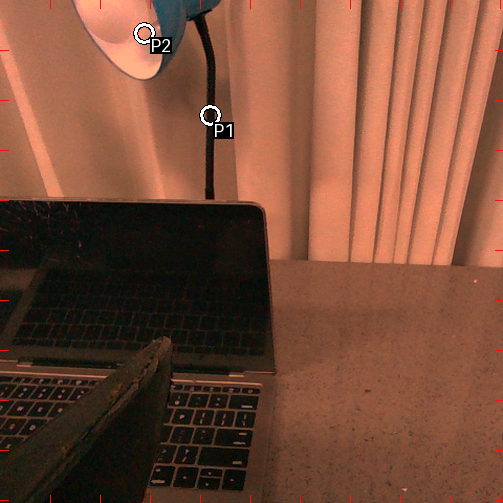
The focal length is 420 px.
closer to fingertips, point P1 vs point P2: point P2
